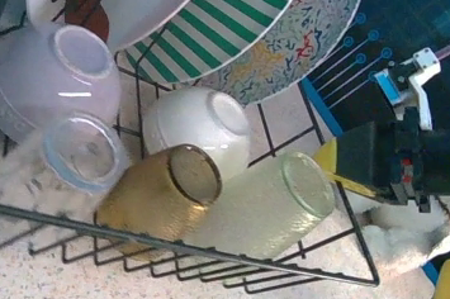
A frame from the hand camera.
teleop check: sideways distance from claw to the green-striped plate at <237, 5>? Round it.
For the fingers to line up with the green-striped plate at <237, 5>, the hand should shift 0.04 meters to the right.
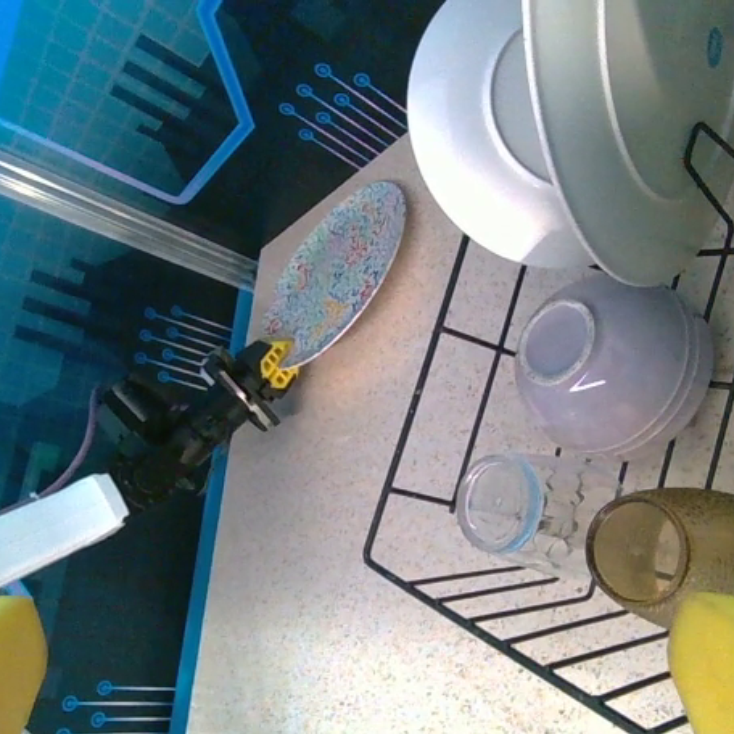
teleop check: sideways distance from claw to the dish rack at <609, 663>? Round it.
For the fingers to line up with the dish rack at <609, 663>, the hand should shift 0.16 meters to the right.
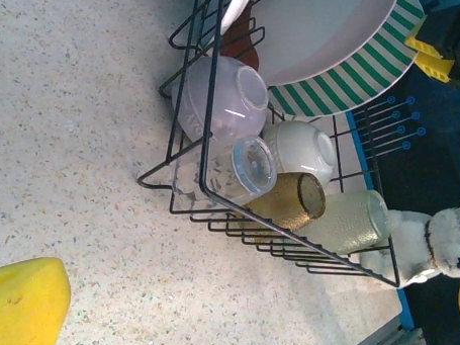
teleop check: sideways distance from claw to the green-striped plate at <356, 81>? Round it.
For the fingers to line up with the green-striped plate at <356, 81>, the hand should shift 0.12 meters to the right.
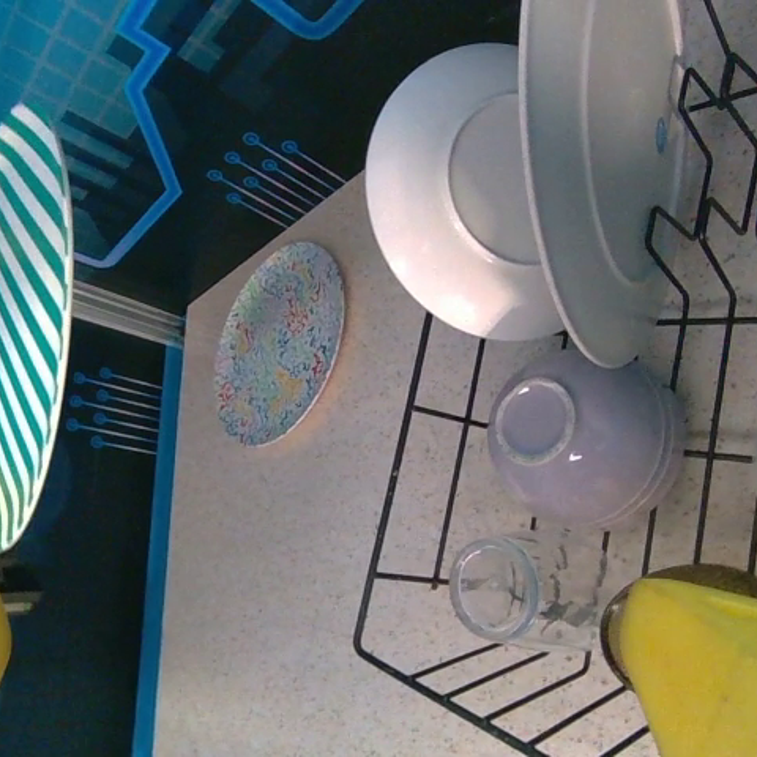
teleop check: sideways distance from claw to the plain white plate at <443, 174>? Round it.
For the fingers to line up with the plain white plate at <443, 174>, the hand should shift 0.08 meters to the right.
